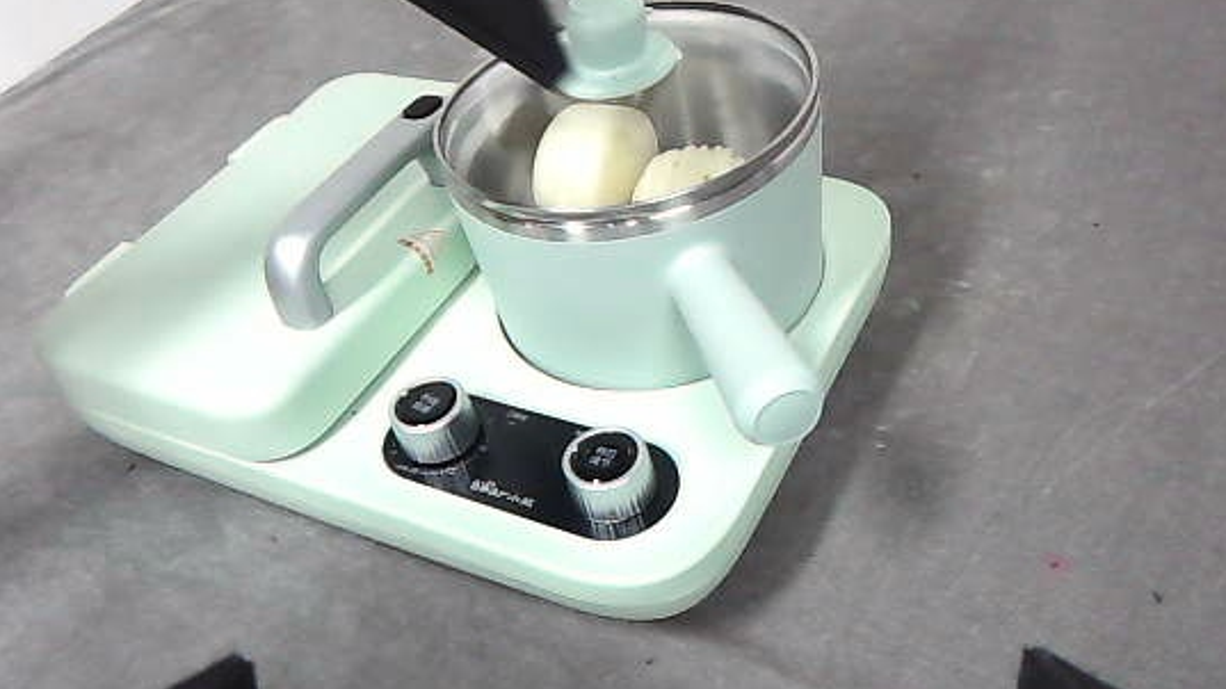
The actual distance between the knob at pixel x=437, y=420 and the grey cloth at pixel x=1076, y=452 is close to 10.5 inches.
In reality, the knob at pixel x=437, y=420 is 1.3 inches wide.
